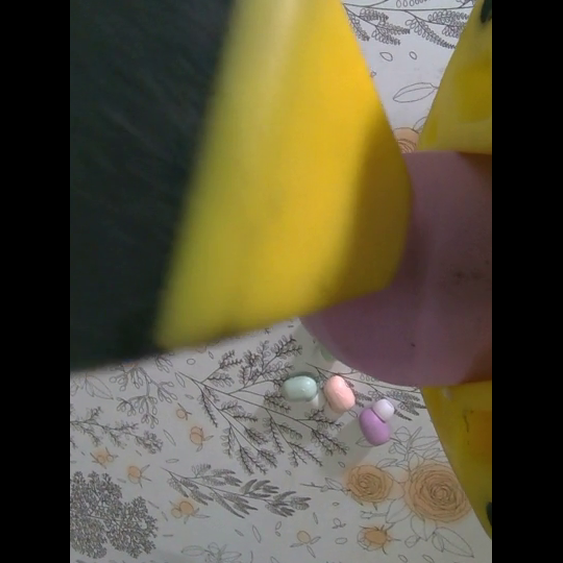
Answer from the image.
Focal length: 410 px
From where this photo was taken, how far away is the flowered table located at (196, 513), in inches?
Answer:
11.9 in
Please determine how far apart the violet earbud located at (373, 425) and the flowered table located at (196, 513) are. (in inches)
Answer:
6.3 in
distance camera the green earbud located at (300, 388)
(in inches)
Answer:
9.6 in
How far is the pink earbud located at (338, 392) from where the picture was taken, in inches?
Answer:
9.3 in
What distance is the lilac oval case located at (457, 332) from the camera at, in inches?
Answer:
2.5 in
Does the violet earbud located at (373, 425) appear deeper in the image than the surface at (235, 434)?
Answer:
no
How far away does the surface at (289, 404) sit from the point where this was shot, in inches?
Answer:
10.3 in
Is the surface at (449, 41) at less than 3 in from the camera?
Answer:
no
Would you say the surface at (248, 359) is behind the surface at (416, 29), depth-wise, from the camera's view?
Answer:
yes
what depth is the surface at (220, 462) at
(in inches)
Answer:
11.3 in
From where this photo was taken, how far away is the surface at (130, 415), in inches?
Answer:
11.9 in
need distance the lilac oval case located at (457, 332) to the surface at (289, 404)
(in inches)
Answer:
8.3 in
